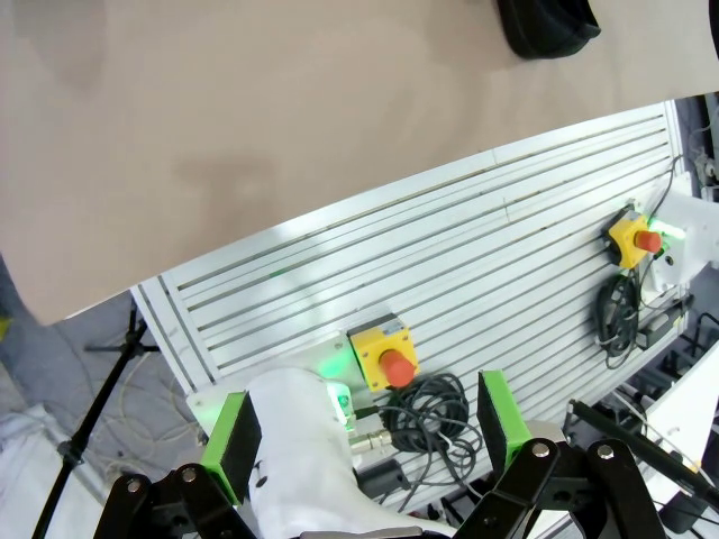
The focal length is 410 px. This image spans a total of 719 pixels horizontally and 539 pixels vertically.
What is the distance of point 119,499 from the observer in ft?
0.264

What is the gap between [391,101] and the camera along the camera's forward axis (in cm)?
36.0

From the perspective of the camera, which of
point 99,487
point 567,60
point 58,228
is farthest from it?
point 99,487

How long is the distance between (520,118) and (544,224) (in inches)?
10.10

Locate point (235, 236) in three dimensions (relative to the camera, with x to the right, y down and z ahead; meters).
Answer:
(-0.113, -0.035, 0.353)

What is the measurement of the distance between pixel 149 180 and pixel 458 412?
55.7 centimetres

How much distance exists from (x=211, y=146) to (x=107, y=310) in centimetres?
110.4

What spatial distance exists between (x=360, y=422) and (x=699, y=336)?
2899mm

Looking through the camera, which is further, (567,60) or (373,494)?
(373,494)

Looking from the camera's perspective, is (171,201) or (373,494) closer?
(171,201)

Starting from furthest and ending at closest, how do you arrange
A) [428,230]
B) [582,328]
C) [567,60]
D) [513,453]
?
[582,328], [428,230], [567,60], [513,453]

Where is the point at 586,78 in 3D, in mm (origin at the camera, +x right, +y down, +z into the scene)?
(281, -247, 414)

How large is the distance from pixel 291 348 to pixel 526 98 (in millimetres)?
432

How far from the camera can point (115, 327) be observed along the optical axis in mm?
1171

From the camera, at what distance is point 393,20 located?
0.338 metres

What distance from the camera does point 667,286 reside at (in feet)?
2.309

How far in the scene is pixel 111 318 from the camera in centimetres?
116.3

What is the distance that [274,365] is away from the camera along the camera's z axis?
0.543m

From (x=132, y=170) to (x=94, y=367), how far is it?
1.205m

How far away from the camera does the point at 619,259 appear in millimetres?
663

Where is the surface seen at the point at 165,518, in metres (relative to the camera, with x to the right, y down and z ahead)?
(-0.052, 0.065, 0.087)

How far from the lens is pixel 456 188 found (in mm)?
553
